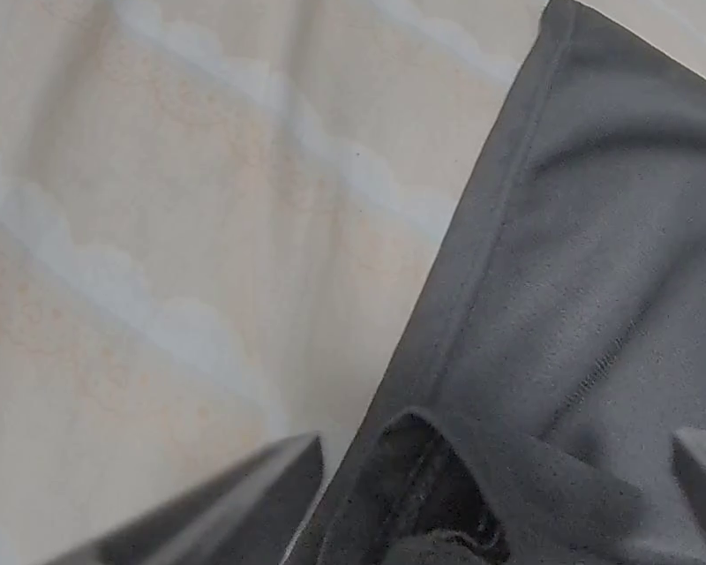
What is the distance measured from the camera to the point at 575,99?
0.16 m

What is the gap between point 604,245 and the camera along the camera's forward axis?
0.461ft

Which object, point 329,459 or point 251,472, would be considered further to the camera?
point 329,459

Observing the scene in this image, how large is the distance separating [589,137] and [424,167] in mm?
68

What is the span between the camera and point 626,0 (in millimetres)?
202

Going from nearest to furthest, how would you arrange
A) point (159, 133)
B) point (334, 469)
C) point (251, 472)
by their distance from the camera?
point (251, 472), point (334, 469), point (159, 133)

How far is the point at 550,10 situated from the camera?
0.18 m

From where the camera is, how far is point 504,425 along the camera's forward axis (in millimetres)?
119

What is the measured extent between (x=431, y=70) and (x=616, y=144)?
0.08m

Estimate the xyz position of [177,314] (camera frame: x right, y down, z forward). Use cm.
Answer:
(-4.6, 0.9, 12.3)

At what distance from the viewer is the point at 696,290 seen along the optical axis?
0.458ft

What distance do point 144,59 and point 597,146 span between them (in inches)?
6.58

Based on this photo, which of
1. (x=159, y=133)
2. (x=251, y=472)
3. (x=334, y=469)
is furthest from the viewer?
(x=159, y=133)

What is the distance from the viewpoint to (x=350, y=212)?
138 millimetres

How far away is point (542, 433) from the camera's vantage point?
0.12 meters

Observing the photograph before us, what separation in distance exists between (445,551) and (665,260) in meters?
0.12

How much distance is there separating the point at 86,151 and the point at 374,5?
0.12 metres

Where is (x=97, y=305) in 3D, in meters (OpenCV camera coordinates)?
(-0.068, 0.007, 0.120)

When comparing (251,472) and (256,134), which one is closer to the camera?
(251,472)

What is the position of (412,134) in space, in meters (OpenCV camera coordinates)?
(0.019, -0.050, 0.151)

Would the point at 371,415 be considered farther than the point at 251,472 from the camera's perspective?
Yes

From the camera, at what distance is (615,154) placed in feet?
0.50

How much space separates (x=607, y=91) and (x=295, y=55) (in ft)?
0.42
